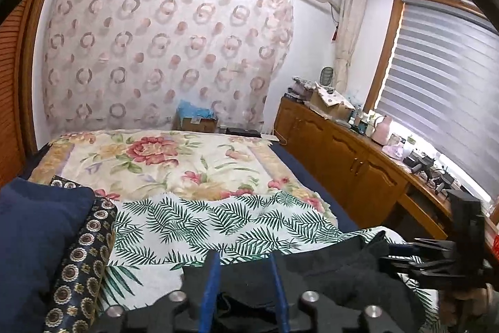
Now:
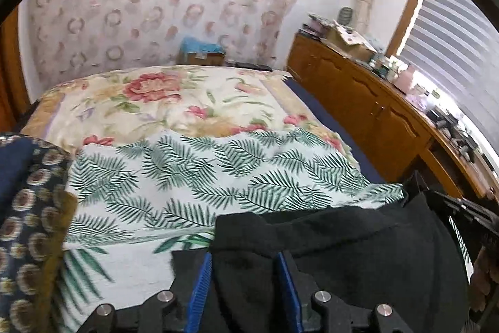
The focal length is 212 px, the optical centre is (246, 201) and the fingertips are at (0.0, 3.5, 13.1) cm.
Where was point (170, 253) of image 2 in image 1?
[182, 270]
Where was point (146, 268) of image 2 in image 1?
[163, 279]
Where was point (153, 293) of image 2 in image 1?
[165, 293]
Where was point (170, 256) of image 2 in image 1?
[182, 271]
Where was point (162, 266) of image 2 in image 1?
[175, 278]
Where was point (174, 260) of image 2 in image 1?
[185, 275]
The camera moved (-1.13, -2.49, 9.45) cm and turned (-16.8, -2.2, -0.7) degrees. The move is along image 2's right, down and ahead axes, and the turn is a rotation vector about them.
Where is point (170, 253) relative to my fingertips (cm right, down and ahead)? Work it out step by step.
Match in image 1: (182, 270)
Lens distortion: too large to triangulate
Depth ≈ 13.1 cm
Right of the camera ≈ -5.0 cm
Down from the camera ≈ 3.5 cm
Offset = (right, down, depth) - fingertips = (-5.0, 3.5, 13.1) - (0.0, 3.5, 13.1) = (-5.0, 0.0, 0.0) cm
If I closed now, would that point be between the fingertips? maybe
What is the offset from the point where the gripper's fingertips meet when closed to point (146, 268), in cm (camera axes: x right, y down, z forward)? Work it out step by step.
Match in image 1: (163, 279)
Lens distortion: too large to triangulate
Depth ≈ 12.1 cm
Right of the camera ≈ -6.4 cm
Down from the camera ≈ 4.3 cm
Offset = (right, down, depth) - fingertips = (-6.4, 4.3, 12.1) - (0.0, 3.5, 13.1) = (-6.4, 0.8, -1.0) cm
If I closed now, would that point be between the fingertips? no
